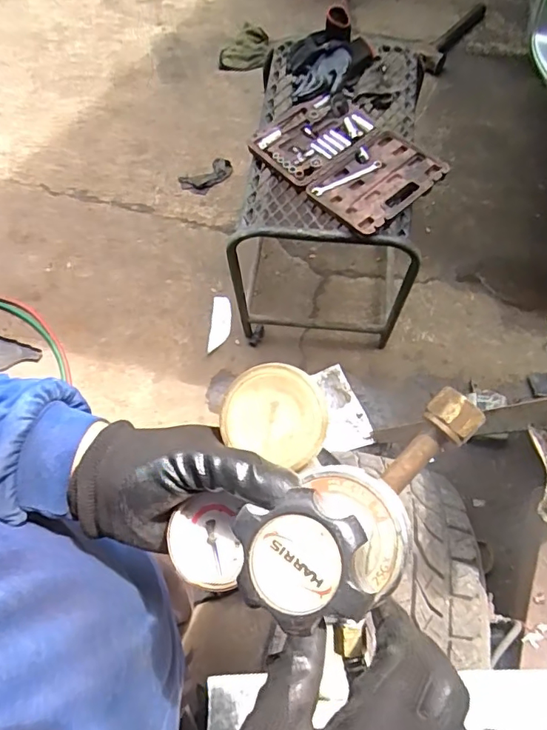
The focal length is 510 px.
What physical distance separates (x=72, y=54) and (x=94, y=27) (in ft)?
0.570

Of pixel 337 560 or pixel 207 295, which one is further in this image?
pixel 207 295

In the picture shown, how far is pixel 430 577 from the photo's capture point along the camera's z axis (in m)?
0.640

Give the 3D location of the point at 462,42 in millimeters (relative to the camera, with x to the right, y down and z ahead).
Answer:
(817, -1386, 2233)

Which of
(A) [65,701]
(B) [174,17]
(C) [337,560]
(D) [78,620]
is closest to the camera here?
(C) [337,560]

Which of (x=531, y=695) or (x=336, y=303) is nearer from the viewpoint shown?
(x=531, y=695)

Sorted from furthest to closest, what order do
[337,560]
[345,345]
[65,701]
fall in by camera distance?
1. [345,345]
2. [65,701]
3. [337,560]

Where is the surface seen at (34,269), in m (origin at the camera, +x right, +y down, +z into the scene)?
(-0.828, -0.329, 1.775)

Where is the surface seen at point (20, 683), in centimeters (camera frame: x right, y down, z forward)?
(-11.8, 14.9, 23.1)

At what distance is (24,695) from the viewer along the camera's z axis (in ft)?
0.760

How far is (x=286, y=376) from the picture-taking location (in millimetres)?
312

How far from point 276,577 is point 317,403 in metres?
0.125

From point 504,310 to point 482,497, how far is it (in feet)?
2.059

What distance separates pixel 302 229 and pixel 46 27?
2032 millimetres

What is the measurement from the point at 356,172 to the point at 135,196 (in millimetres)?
1065

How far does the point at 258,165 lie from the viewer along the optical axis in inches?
48.89

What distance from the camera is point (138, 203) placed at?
6.253ft

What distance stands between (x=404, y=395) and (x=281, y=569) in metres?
1.391

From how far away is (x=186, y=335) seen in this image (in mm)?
1655

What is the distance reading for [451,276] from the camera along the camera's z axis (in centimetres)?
170.6

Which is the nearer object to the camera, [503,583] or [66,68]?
[503,583]

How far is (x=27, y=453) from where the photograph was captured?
0.322 m

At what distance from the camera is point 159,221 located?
1878 mm
